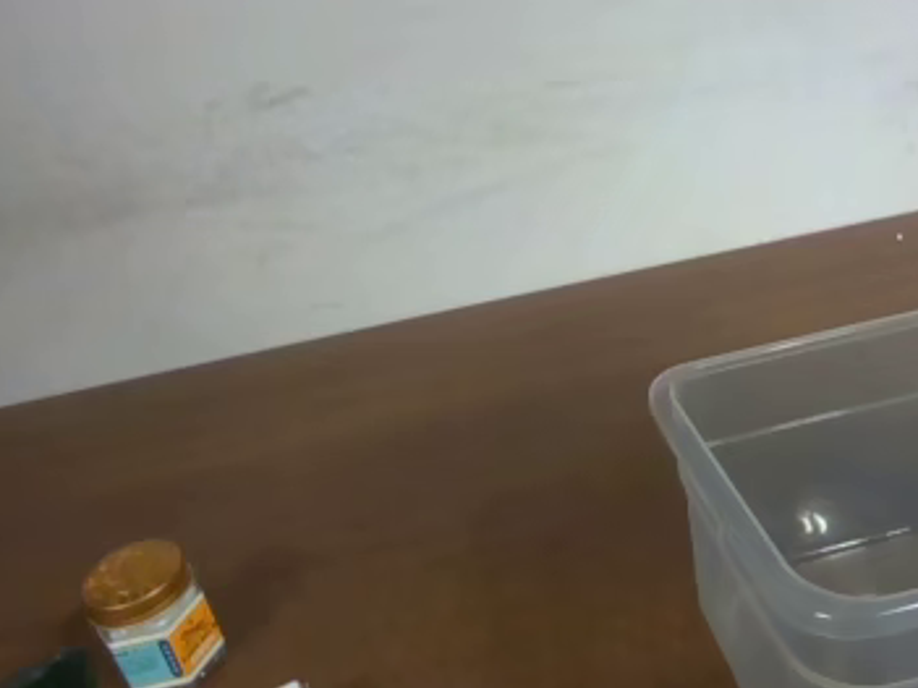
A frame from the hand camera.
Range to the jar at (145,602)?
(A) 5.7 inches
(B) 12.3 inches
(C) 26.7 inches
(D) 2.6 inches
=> (B) 12.3 inches
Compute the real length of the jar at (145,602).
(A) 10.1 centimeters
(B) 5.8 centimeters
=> (B) 5.8 centimeters
